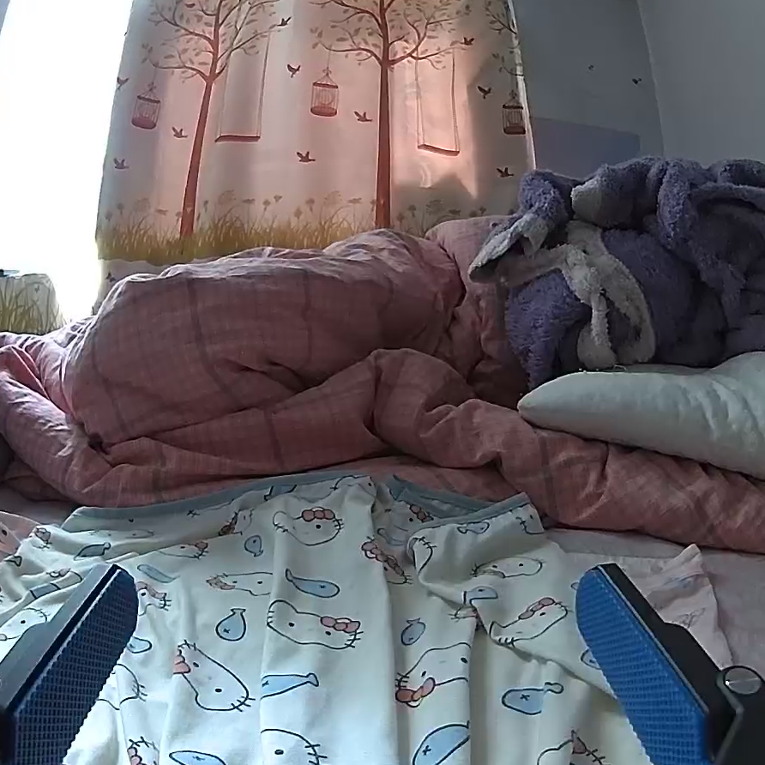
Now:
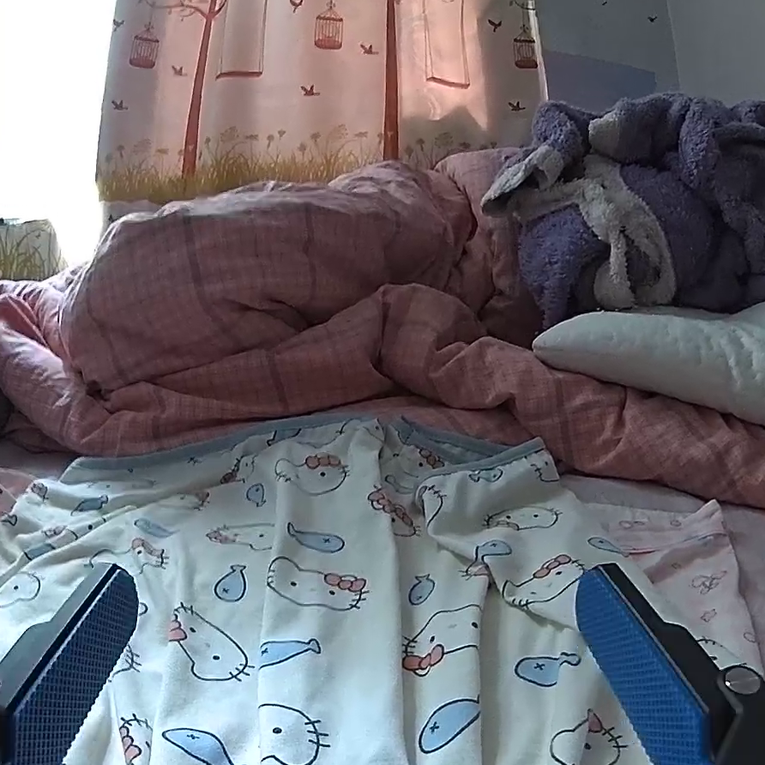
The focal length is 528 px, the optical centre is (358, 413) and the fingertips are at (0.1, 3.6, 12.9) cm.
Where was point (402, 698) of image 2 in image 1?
[397, 724]
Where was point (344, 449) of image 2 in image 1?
[338, 504]
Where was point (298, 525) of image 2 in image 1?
[296, 572]
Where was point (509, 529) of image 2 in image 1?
[496, 577]
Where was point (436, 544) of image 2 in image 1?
[427, 590]
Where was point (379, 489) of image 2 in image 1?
[372, 540]
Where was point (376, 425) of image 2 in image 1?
[369, 482]
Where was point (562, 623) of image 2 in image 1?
[546, 657]
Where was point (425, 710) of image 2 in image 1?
[418, 735]
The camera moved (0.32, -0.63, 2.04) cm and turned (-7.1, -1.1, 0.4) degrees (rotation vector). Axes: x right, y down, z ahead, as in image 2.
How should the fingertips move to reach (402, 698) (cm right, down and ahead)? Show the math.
In image 1: (397, 724)
Lens distortion: too large to triangulate
Depth by eye ≈ 17.1 cm
Right of the camera ≈ 1.6 cm
Down from the camera ≈ 10.3 cm
Offset = (right, down, depth) - fingertips = (1.6, 10.3, 17.1) - (0.1, 3.6, 12.9) = (1.5, 6.7, 4.2) cm
Would closing now pinch that exact spot? no
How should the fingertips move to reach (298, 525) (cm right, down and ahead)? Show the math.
In image 1: (296, 572)
Lens distortion: too large to triangulate
Depth by eye ≈ 28.8 cm
Right of the camera = (x - centre x) * depth / focal length = (298 - 358) * 28.8 / 528 = -3.3 cm
Down from the camera = (y - centre y) * depth / focal length = (525 - 413) * 28.8 / 528 = 6.1 cm
Offset = (right, down, depth) - fingertips = (-3.3, 6.1, 28.8) - (0.1, 3.6, 12.9) = (-3.4, 2.5, 15.9) cm
Would closing now pinch that exact spot? no
